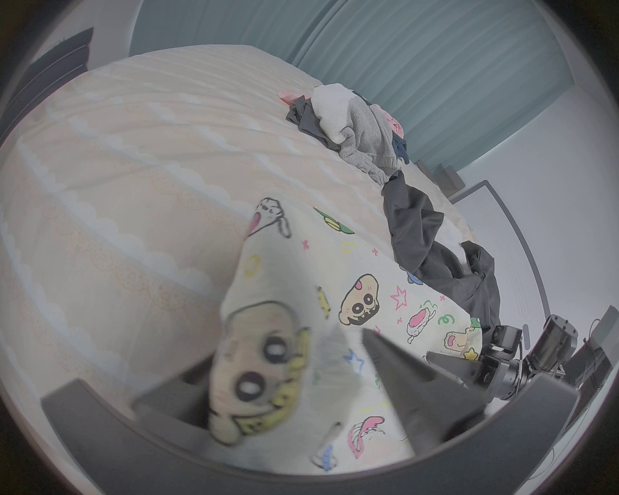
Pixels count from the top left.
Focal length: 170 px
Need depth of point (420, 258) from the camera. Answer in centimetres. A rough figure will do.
~24 cm
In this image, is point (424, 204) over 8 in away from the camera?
yes
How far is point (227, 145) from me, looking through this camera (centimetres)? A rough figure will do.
~17 cm
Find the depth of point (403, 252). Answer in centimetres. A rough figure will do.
~26 cm
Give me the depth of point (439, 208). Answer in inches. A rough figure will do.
~32 in
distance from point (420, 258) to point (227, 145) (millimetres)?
~321 mm
